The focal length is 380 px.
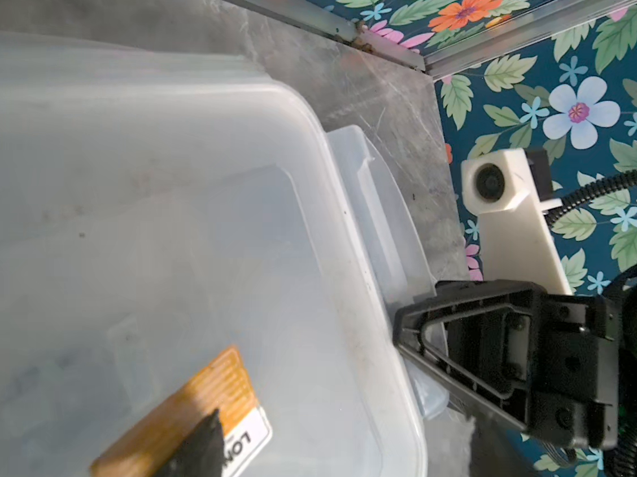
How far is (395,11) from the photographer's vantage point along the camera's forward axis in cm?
37.4

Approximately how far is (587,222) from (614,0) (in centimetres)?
27.1

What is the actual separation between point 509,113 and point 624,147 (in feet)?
0.51

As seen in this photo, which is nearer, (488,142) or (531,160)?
(531,160)

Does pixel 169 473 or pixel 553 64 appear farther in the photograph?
pixel 553 64

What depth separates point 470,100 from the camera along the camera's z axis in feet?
1.84

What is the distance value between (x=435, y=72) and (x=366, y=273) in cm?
47.3

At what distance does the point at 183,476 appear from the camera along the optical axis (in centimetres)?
7.9

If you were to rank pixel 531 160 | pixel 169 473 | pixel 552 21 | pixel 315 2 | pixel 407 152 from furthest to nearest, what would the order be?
pixel 552 21, pixel 407 152, pixel 315 2, pixel 531 160, pixel 169 473

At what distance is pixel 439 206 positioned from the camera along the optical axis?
17.61 inches

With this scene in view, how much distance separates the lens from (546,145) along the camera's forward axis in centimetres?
51.4

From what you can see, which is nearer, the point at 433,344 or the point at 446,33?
the point at 433,344

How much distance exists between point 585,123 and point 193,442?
0.59 m

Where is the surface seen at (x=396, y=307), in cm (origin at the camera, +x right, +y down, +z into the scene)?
(3.6, 2.9, 17.1)

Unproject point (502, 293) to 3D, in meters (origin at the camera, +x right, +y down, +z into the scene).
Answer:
(0.082, 0.023, 0.161)

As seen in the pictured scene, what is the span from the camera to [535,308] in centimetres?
15.7

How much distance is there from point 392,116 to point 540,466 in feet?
1.97

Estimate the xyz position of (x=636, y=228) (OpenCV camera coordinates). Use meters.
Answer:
(0.438, -0.013, 0.479)

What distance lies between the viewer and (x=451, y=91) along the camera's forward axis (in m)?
0.57

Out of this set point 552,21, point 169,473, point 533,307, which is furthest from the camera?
point 552,21

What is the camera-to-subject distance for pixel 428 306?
16.3cm

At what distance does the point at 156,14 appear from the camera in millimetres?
192

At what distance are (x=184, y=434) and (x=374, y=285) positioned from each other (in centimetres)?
9.2
